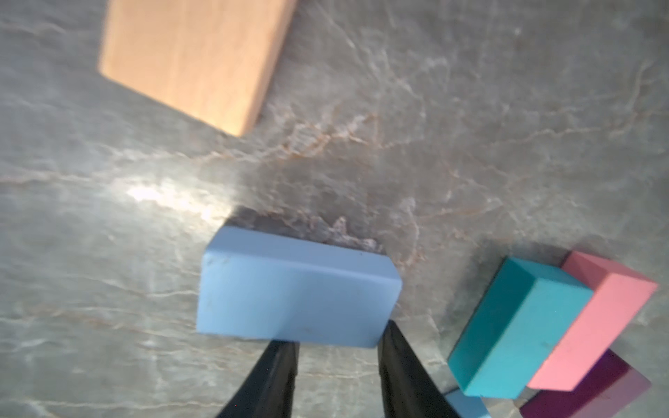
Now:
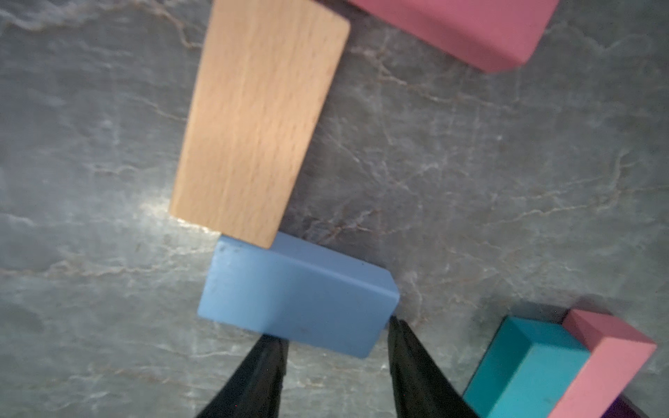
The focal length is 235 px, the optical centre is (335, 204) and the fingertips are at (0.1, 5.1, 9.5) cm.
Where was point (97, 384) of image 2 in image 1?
[29, 328]
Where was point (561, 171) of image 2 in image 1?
[579, 83]
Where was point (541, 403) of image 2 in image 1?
[538, 348]
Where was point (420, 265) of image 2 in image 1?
[419, 190]
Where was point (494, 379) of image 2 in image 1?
[490, 326]
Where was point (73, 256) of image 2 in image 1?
out of view
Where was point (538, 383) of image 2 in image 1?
[537, 325]
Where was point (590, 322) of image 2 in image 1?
[593, 261]
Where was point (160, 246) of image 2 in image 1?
[101, 146]
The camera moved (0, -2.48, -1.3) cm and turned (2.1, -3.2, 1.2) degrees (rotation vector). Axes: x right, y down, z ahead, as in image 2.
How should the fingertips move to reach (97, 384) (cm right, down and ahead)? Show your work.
Match in image 1: (29, 328)
Lens distortion: small, but non-square pixels can throw off triangulation
Depth ≈ 9.8 cm
Right of the camera ≈ -10.0 cm
Down from the camera ≈ 7.0 cm
Offset = (right, down, depth) − fingertips = (-10.0, 7.0, 9.8) − (0.1, 5.1, 9.5) = (-10.1, 1.9, 0.3) cm
Between the fingers? no
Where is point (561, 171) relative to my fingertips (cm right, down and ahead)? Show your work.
Match in image 1: (579, 83)
Lens distortion: small
Without the rotation = (579, 83) rotated by (-2.1, 3.2, -1.2) degrees = (600, 81)
Parallax in y = 81 − 171 = -90 px
Pixels from centre = 81 − 204 = -123 px
Depth = (focal length × move down − pixels from centre × move ahead) ÷ parallax = (235 × (-2.48) − (-123) × (-1.3)) ÷ (-90) = (-582.8 − 159.9) ÷ (-90) = -742.7 ÷ (-90) = 8.3 cm
Right of the camera = (x − centre x) × depth ÷ focal length = (561 − 335) × 8.3 ÷ 235 = 8.0 cm
Down from the camera = (y − centre y) × depth ÷ focal length = (171 − 204) × 8.3 ÷ 235 = -1.2 cm
Offset = (right, down, depth) − fingertips = (8.0, -1.2, 8.3) − (0.1, 5.1, 9.5) = (7.9, -6.3, -1.2) cm
Between the fingers? no
